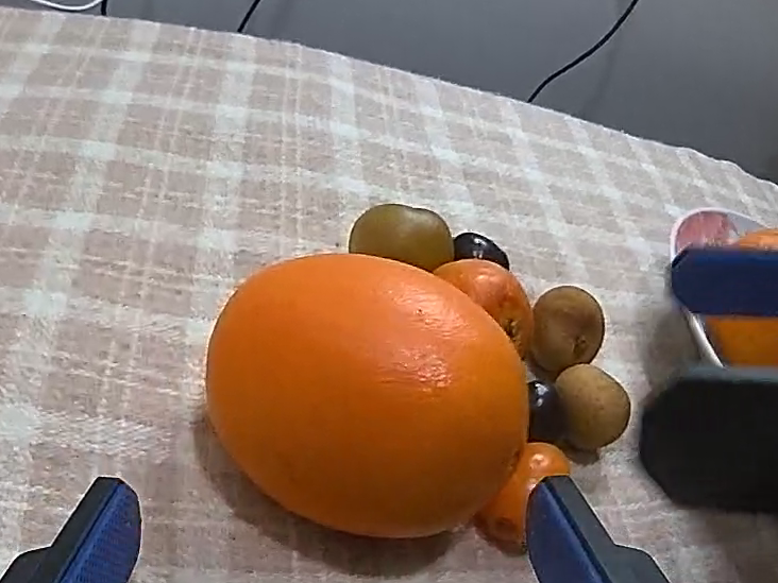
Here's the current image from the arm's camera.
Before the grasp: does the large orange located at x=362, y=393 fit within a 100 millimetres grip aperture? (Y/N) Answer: Y
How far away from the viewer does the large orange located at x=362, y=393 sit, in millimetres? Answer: About 125 millimetres.
